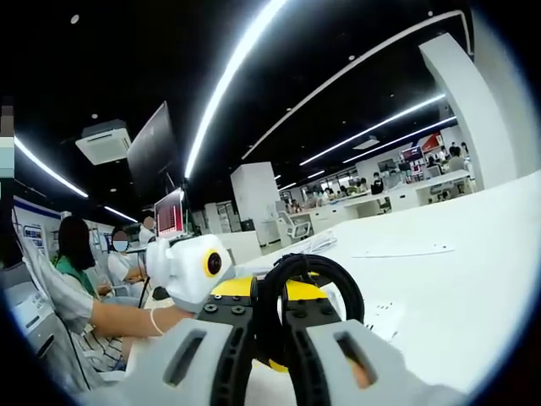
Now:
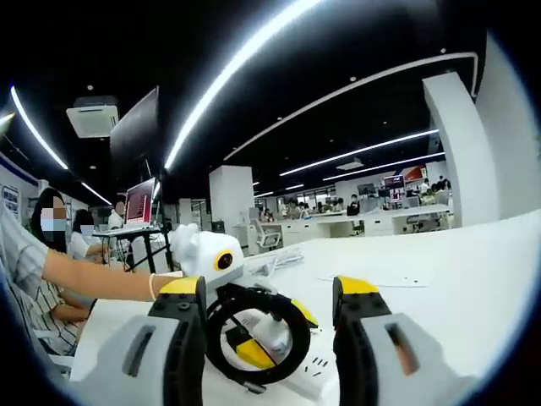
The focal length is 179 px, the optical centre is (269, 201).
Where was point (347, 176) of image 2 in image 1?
[366, 155]
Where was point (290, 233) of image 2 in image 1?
[319, 221]
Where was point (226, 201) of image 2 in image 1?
[251, 199]
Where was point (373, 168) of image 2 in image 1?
[389, 143]
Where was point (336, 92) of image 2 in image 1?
[338, 74]
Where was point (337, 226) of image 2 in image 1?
[364, 206]
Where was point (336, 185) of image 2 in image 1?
[357, 166]
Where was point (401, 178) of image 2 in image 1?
[419, 148]
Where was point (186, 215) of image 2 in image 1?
[214, 219]
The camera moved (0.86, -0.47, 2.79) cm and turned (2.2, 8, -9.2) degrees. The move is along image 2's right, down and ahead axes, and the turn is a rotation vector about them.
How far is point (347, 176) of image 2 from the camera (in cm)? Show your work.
Same point in image 1: (366, 155)
Lens distortion: too large to triangulate
Depth ≈ 499.1 cm
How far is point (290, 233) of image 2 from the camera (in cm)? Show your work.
Same point in image 1: (319, 221)
Lens distortion: small
With the camera's turn undone = (319, 221) rotated by (-2.2, -8, 9.2) degrees = (289, 233)
Disparity in x = 289 - 290 = -1 px, too small to triangulate
Depth ≈ 306.4 cm
